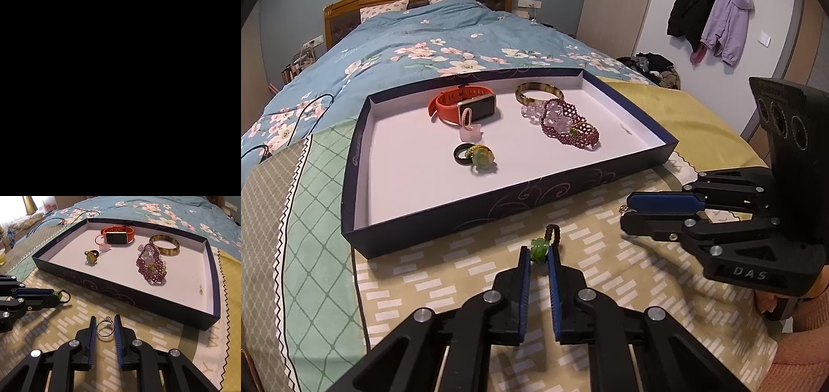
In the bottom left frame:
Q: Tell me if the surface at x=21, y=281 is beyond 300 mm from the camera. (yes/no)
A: No
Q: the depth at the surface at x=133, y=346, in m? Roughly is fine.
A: It's roughly 0.08 m from the lens.
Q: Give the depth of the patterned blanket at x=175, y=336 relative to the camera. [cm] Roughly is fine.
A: 12 cm, roughly.
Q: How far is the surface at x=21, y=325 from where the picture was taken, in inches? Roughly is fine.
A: Looks like 5 in.
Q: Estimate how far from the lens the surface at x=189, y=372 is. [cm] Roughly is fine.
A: 5 cm or so.
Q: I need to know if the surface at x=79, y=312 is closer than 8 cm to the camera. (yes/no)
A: No
